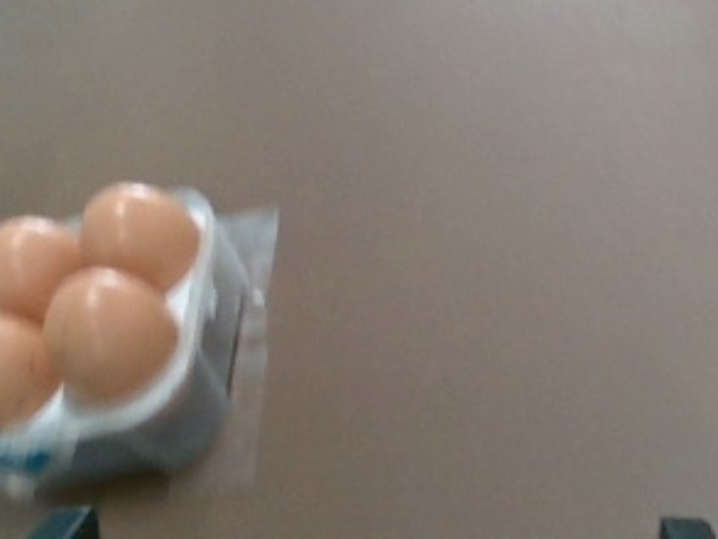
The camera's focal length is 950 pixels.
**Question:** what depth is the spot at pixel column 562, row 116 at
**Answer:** approximately 37.4 cm

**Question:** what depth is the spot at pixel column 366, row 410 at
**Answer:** approximately 31.5 cm

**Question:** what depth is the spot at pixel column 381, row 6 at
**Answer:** approximately 48.2 cm

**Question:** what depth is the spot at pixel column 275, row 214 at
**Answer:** approximately 40.0 cm

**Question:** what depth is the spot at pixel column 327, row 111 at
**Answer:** approximately 43.6 cm

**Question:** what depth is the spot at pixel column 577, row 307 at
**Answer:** approximately 30.9 cm

